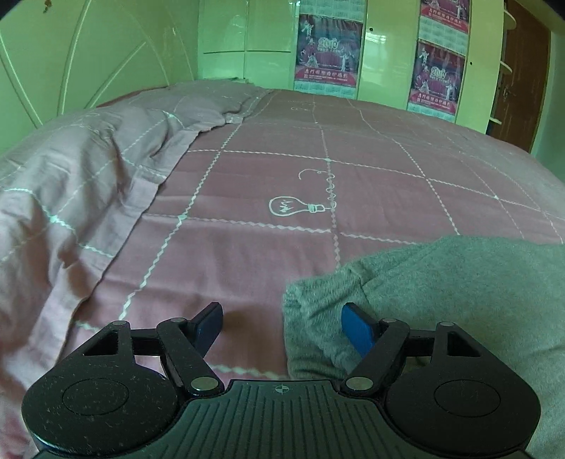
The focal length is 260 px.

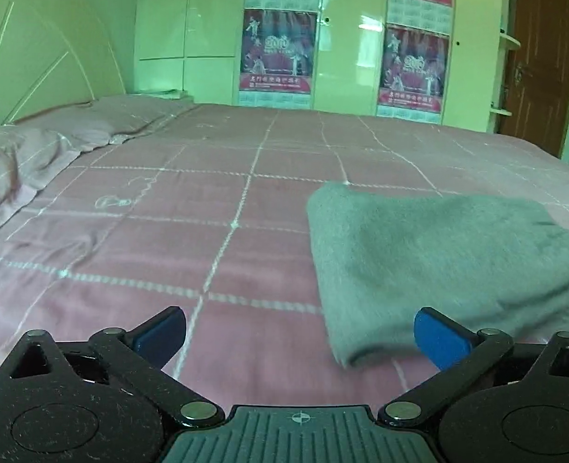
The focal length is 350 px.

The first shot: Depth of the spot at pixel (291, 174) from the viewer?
31.6 centimeters

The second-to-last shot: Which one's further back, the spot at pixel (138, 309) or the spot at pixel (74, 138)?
the spot at pixel (74, 138)

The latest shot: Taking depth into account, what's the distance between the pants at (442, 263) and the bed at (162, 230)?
30.9 centimeters

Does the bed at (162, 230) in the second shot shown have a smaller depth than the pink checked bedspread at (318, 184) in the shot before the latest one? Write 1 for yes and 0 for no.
0

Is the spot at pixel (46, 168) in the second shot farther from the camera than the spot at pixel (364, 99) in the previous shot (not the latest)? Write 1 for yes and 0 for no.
0

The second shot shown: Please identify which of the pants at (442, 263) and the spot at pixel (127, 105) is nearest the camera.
the pants at (442, 263)

